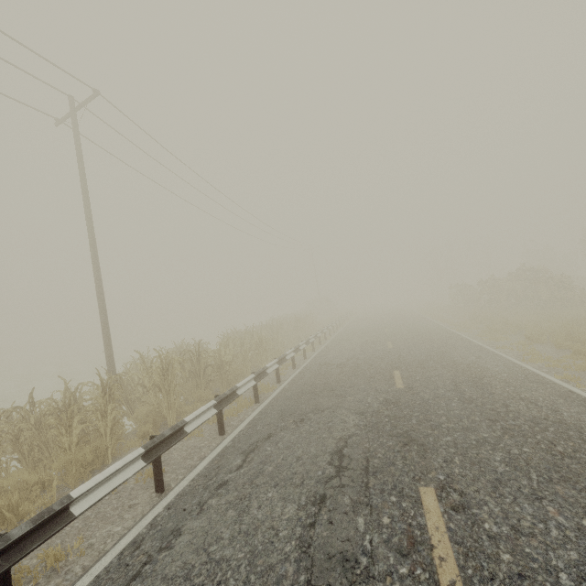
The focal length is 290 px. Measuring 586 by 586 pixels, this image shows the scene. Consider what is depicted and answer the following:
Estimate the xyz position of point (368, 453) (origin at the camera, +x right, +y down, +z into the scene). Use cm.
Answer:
(121, 256, 468)

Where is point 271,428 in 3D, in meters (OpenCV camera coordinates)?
(-0.46, 2.91, 6.30)

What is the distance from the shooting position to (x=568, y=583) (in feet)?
7.77

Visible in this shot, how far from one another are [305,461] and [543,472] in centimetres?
318

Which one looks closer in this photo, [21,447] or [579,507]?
[579,507]

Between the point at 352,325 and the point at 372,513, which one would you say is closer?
the point at 372,513

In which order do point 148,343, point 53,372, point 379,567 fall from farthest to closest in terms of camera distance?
1. point 148,343
2. point 53,372
3. point 379,567

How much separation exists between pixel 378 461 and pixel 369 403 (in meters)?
2.46

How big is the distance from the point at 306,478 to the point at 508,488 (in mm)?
2532

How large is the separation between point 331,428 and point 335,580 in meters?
3.18

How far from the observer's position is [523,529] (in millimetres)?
2924

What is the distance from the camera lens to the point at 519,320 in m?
17.1

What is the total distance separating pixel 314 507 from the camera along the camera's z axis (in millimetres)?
3617

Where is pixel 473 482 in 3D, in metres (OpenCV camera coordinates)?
(2.29, 2.39, 3.71)

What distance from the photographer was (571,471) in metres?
3.72

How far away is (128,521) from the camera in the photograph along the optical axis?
13.6 feet

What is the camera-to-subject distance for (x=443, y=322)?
2169 centimetres

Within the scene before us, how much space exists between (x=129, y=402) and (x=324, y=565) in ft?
26.6

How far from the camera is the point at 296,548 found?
306 centimetres

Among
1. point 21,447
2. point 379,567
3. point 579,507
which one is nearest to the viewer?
point 379,567

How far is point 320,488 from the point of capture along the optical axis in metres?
3.97
